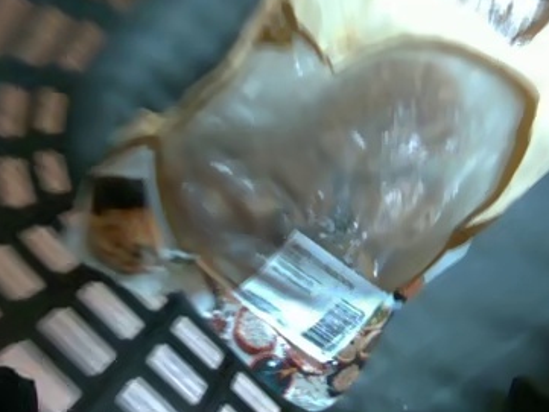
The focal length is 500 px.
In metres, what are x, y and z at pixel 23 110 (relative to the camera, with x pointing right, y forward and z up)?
(-0.095, 0.185, 0.036)

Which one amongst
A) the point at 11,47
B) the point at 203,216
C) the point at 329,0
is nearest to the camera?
the point at 11,47

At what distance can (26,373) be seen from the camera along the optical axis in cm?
15.3

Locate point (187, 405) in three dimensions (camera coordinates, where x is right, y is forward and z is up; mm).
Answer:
(-34, 188, -77)

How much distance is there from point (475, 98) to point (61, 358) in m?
0.178

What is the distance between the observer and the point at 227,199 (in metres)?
0.212

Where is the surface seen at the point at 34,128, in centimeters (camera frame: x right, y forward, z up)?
(-9.5, 19.4, 3.1)

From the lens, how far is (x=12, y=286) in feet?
0.553

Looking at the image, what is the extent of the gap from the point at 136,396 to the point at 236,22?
0.155 m

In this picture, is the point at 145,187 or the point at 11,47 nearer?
the point at 11,47

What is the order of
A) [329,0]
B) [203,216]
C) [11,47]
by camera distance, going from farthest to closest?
[203,216]
[329,0]
[11,47]

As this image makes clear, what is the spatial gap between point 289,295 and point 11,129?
12.7cm

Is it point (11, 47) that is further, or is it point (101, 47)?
point (101, 47)

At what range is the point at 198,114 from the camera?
0.695ft

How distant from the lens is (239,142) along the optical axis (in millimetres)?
209

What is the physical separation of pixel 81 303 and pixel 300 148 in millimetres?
106

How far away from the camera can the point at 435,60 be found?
19.2 cm

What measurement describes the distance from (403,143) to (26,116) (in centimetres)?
14.7

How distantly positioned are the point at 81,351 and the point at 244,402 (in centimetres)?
7.5

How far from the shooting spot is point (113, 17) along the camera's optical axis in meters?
0.191

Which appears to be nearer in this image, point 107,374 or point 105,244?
point 107,374

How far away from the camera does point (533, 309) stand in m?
0.213

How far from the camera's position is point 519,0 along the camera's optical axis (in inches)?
7.27
